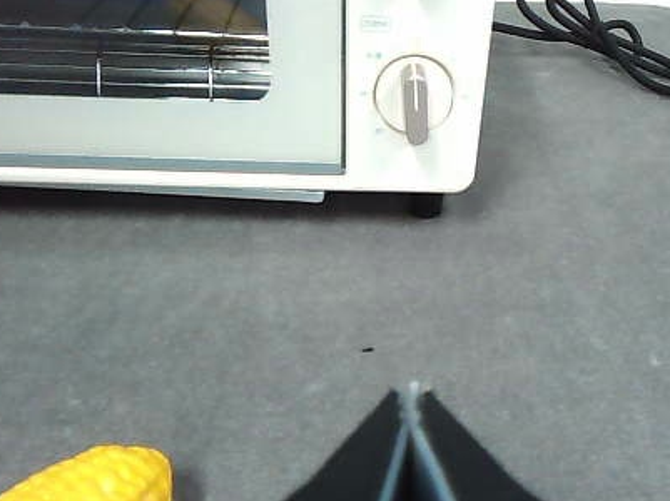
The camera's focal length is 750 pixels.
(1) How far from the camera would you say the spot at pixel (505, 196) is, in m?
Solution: ~0.424 m
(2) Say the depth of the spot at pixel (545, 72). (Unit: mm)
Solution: ~590 mm
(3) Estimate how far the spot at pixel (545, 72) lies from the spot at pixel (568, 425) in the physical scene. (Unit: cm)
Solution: ~38.3 cm
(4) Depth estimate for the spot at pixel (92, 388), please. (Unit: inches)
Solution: ~11.7 in
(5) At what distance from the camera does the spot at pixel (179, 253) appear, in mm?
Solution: ~373 mm
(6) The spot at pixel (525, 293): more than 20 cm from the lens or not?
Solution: Yes
